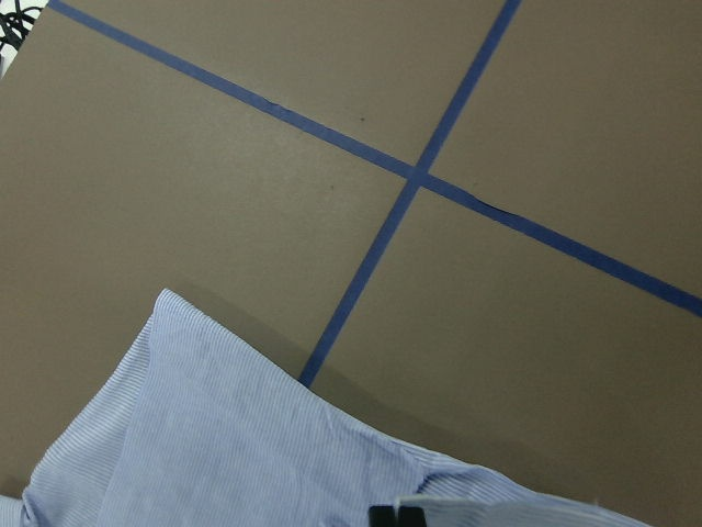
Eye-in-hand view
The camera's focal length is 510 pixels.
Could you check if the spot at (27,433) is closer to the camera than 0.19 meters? No
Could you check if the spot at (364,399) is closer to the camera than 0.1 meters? No
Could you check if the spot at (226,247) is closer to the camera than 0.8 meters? Yes
